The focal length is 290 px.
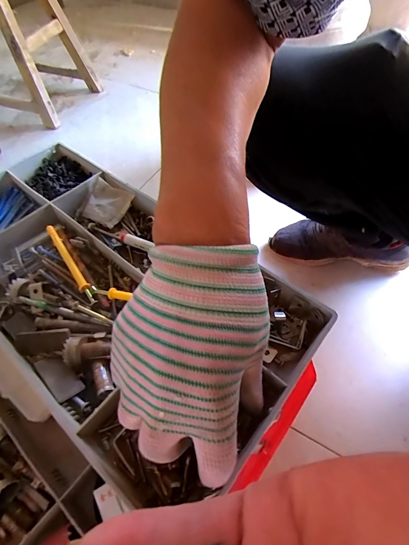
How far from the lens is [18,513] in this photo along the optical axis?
26.5 cm

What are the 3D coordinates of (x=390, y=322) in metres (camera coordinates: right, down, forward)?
(0.349, 0.094, 0.542)

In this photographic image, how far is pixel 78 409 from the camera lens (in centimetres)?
23.4

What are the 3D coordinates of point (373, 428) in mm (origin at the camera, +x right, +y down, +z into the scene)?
(268, 246, 457)

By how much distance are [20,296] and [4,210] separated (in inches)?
5.95

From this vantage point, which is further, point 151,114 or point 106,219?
point 151,114

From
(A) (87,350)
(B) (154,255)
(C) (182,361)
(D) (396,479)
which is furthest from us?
(A) (87,350)

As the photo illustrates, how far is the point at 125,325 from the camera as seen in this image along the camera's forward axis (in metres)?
0.182

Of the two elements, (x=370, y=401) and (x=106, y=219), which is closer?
(x=106, y=219)

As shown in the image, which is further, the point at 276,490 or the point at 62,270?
the point at 62,270

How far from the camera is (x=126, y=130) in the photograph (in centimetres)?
96.5

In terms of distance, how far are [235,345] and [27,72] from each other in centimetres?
106.9

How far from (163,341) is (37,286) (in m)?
0.186

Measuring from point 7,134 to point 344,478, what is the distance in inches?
45.19

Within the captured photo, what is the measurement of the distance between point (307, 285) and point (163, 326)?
0.501 meters

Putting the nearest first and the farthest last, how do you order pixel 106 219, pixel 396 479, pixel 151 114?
pixel 396 479 → pixel 106 219 → pixel 151 114

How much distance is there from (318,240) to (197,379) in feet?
1.721

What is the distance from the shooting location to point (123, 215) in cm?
34.9

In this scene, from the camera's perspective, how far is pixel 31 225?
33.0 cm

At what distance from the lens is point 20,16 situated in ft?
4.908

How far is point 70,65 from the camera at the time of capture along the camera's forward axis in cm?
129.7

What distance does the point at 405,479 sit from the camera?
0.093 meters

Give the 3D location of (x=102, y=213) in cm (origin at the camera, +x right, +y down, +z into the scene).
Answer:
(-12.2, -7.1, 34.7)
